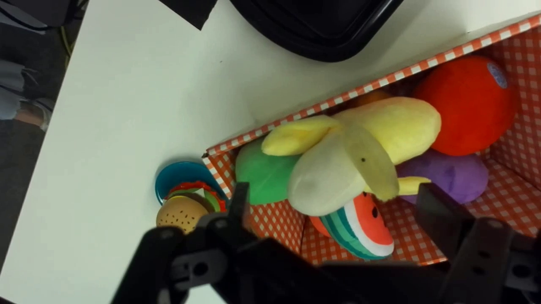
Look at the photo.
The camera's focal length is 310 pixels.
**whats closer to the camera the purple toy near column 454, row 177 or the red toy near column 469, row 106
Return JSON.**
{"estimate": "red toy"}

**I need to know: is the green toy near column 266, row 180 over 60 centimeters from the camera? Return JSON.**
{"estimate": false}

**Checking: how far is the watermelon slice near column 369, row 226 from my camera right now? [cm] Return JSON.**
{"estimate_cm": 26.7}

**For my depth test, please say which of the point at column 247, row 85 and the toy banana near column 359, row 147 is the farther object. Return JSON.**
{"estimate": "point at column 247, row 85"}

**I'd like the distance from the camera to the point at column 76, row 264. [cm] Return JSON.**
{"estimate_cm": 49.1}

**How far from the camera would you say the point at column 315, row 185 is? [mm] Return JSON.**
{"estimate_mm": 203}

